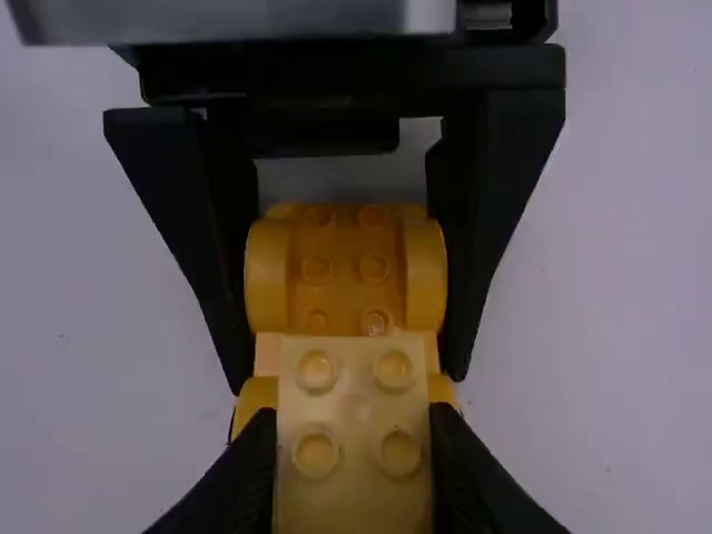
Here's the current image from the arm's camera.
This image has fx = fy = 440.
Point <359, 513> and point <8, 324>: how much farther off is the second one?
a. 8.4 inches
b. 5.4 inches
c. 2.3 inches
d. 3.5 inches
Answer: c
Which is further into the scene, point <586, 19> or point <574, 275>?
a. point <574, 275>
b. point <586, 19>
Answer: b
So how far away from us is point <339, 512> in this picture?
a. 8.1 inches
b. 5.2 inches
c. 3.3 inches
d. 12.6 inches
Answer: c
